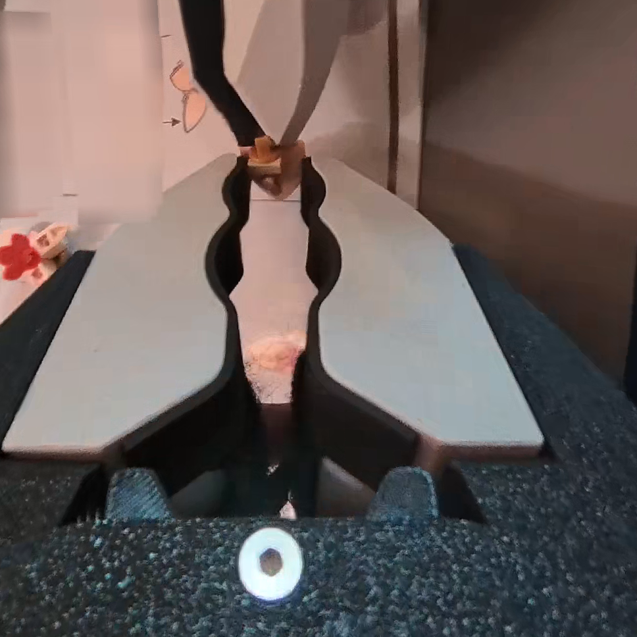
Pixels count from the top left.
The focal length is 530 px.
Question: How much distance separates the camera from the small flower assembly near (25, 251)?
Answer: It's 17.1cm away.

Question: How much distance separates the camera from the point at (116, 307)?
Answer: It's 8.3cm away.

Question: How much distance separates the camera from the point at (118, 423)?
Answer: It's 6.9cm away.

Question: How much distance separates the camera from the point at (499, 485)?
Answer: It's 6.7cm away.

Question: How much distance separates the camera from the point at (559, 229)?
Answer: It's 12.1cm away.

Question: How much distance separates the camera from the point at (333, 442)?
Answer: It's 8.0cm away.

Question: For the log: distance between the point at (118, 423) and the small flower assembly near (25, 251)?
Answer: It comes to 13.1cm.

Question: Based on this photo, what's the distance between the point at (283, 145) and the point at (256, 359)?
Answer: Roughly 6.6cm in a straight line.

